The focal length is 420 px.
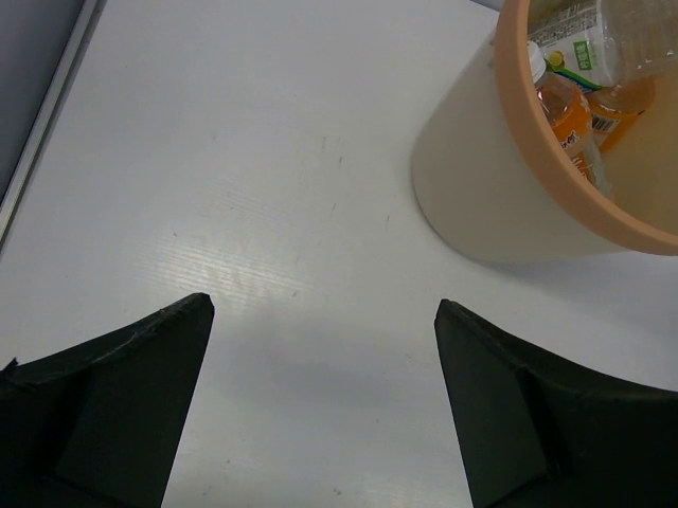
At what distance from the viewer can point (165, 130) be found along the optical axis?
1.453 feet

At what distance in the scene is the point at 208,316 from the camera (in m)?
0.151

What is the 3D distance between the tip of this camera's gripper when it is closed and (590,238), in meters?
0.215

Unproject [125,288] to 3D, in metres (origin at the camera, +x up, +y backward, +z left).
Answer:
(-0.031, -0.418, 0.216)

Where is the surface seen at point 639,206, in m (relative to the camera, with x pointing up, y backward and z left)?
(0.047, -0.379, -0.276)

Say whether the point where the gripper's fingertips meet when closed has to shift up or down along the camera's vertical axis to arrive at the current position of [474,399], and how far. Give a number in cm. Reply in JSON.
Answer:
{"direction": "down", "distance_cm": 2.1}

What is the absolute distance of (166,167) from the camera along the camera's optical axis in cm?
43.9

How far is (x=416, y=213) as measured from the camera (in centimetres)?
47.9

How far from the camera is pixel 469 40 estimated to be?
1.703 ft

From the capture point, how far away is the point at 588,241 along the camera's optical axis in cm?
28.0

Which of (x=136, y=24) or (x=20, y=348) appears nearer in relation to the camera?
(x=20, y=348)

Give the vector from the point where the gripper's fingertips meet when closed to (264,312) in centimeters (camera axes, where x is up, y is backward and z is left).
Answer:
(-4.1, -29.0, 7.3)

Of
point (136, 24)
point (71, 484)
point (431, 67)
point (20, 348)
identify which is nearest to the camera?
point (71, 484)

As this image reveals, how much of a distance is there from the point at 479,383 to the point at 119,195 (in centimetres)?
42.6

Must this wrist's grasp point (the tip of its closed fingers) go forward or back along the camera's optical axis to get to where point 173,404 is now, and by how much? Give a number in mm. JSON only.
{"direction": "back", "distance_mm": 33}

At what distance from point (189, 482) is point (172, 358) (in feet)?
1.202

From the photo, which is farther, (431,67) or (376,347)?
(431,67)

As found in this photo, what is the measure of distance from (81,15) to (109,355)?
516mm

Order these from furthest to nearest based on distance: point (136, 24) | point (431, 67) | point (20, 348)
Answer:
point (431, 67)
point (136, 24)
point (20, 348)

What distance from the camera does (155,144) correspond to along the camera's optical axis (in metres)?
0.439

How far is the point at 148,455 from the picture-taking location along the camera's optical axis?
0.332 ft

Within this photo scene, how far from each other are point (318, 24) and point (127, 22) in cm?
21.1

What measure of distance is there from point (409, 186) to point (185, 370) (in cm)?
39.5

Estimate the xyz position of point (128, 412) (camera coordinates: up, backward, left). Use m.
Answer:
(-0.034, -0.091, 0.046)

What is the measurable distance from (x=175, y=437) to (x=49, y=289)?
14.68 inches

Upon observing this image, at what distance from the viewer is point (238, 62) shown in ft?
1.527
